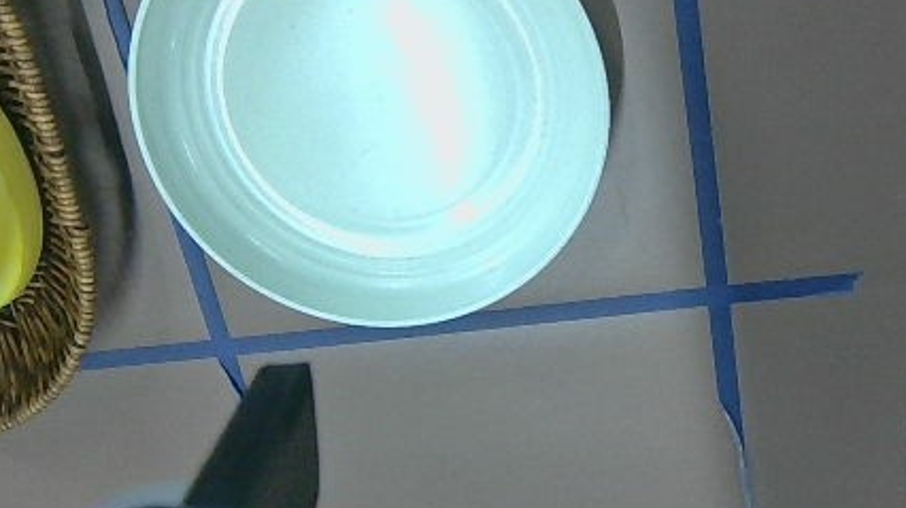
The Euclidean distance from the gripper fingertips to the pale mint plate at (368, 86) is 279 mm.
